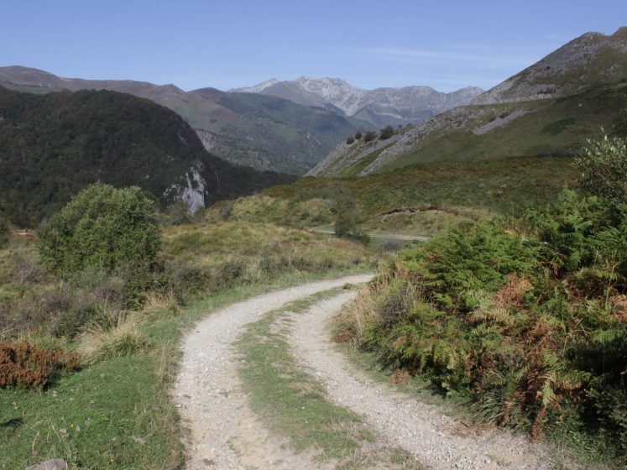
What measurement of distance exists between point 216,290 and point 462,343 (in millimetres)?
11055

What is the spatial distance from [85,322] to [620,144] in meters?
12.1

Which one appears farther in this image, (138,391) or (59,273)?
(59,273)

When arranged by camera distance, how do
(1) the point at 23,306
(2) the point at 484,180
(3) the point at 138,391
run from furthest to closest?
(2) the point at 484,180, (1) the point at 23,306, (3) the point at 138,391

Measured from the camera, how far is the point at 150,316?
12.6 metres

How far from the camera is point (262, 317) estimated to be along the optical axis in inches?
495

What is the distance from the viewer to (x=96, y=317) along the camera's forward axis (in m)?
11.1

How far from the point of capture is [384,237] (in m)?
35.2

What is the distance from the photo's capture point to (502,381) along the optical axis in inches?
232

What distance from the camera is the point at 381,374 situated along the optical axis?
8.14 metres

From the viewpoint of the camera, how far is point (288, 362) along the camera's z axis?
878 centimetres

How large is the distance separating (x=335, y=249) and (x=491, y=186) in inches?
885

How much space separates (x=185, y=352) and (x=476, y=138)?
69.9 m

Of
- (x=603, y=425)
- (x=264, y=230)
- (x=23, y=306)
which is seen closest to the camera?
(x=603, y=425)

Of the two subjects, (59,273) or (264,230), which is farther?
(264,230)

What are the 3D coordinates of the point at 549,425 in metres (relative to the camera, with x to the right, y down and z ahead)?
(2.58, 2.09, 5.31)

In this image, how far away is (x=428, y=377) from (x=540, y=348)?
1828 mm

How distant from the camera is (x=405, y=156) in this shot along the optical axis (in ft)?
247

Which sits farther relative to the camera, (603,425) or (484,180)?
(484,180)

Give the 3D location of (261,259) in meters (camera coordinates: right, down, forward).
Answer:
(-2.19, 1.04, 20.42)

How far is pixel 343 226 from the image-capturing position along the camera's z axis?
108 feet

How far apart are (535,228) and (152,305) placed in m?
9.79

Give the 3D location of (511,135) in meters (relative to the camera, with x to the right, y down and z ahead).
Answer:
(28.03, -14.07, 68.60)
